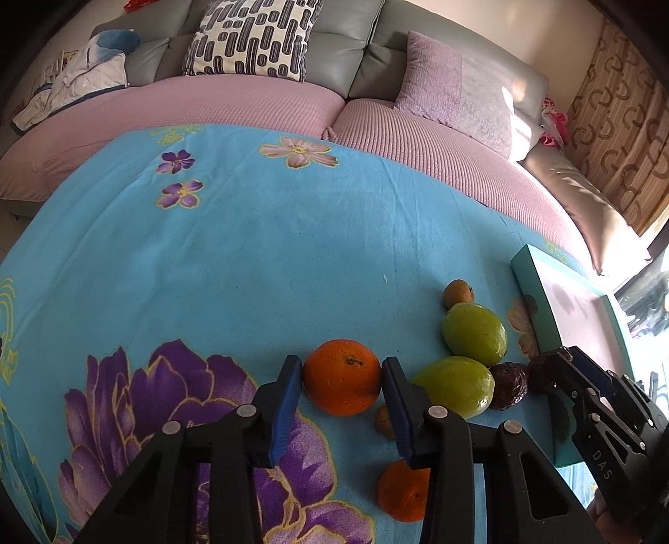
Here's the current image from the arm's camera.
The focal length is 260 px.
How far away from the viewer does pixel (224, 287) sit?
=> roughly 0.143 m
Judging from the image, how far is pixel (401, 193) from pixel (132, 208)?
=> roughly 0.261 m
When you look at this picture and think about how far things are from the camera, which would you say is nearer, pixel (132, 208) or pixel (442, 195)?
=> pixel (132, 208)
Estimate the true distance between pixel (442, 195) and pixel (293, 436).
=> roughly 0.296 m
